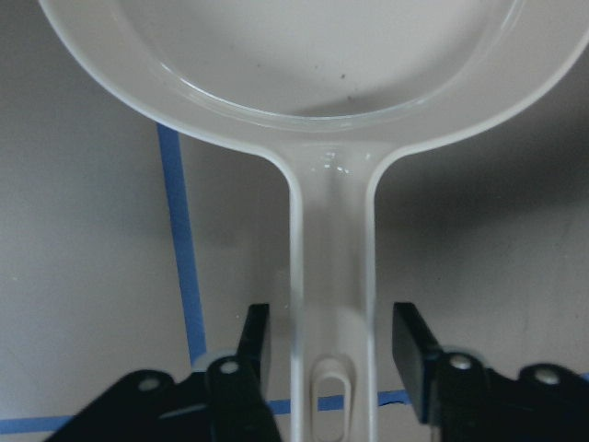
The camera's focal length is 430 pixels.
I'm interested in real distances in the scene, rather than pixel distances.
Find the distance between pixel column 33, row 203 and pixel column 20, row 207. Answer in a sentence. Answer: The real-world distance between pixel column 33, row 203 and pixel column 20, row 207 is approximately 0.007 m.
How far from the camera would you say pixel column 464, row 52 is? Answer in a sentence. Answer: In camera coordinates, pixel column 464, row 52 has a depth of 0.197 m.
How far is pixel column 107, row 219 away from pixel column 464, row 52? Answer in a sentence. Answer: Measured in 3D, the distance from pixel column 107, row 219 to pixel column 464, row 52 is 0.192 m.
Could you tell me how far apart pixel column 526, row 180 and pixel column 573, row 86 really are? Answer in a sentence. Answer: The distance of pixel column 526, row 180 from pixel column 573, row 86 is about 0.051 m.
